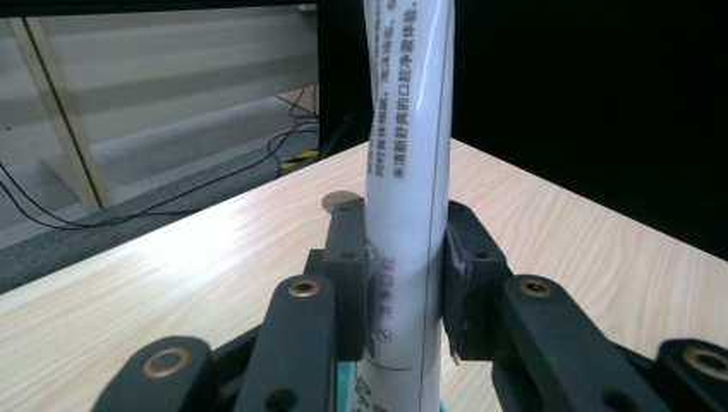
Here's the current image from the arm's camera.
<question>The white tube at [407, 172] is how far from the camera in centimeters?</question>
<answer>8.5 cm</answer>
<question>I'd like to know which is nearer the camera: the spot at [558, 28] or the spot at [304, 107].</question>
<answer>the spot at [558, 28]</answer>
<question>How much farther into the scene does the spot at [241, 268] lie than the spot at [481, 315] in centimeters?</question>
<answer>24.7 cm</answer>
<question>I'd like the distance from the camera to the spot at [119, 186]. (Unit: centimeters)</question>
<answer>147.4 cm</answer>
